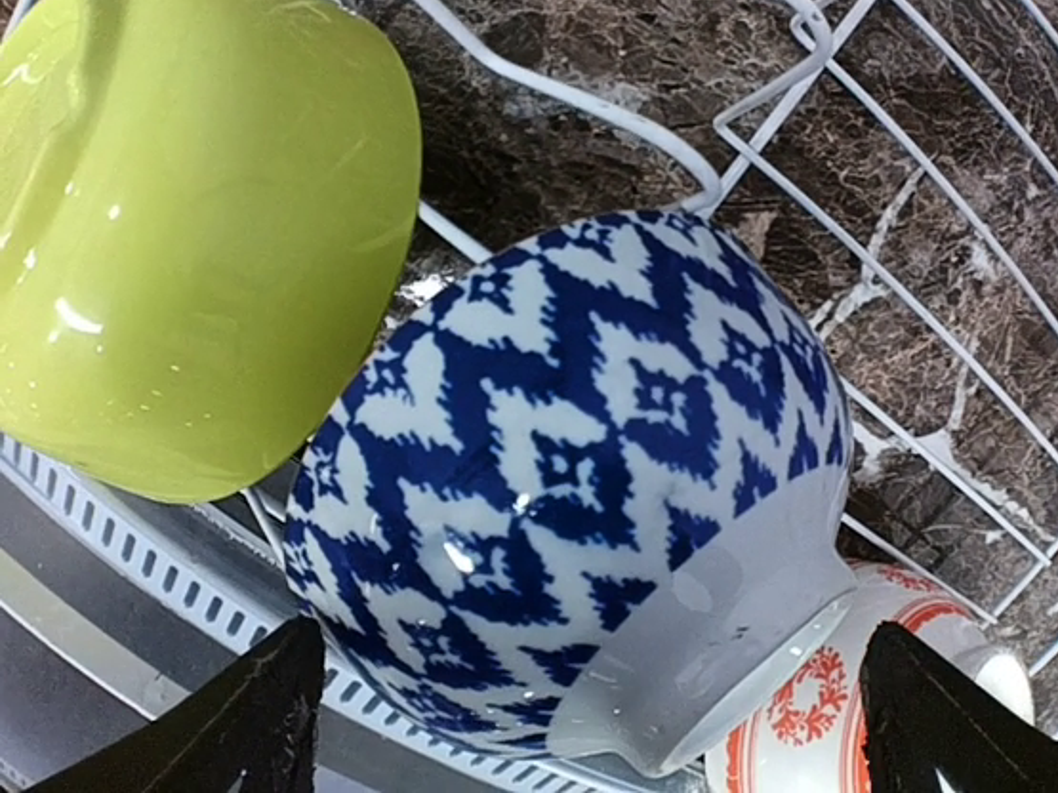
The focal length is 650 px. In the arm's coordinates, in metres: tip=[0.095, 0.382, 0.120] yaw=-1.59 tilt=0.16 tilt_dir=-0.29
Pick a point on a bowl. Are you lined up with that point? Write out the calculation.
Bowl: pixel (210, 126)
Going straight down, the gripper lands at: (594, 668)
Offset right in the image ≈ -0.050 m
Offset up in the image ≈ 0.083 m
Image right, in the arm's axes = (cos(yaw), sin(yaw)) = (cos(-1.59), sin(-1.59)) = (-0.019, -1.000)
Image up, in the arm's axes = (-sin(yaw), cos(yaw)) = (1.000, -0.019)
Move = offset right × image right + offset up × image up = -0.050 × (-0.019, -1.000) + 0.083 × (1.000, -0.019) = (0.084, 0.048) m
Target = tip + move = (0.095, 0.382) + (0.084, 0.048) = (0.179, 0.430) m
Length of the move = √(0.084² + 0.048²) = 0.097 m
Lined up (within 0.02 m)? 0.097 ≥ 0.02, so no
